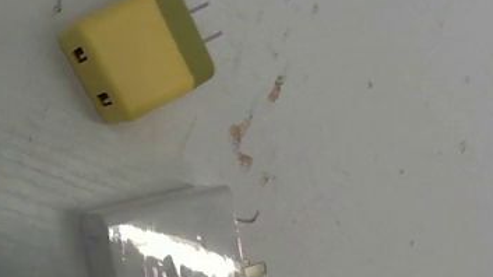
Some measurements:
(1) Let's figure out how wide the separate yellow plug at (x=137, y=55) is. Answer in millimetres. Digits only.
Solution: 49
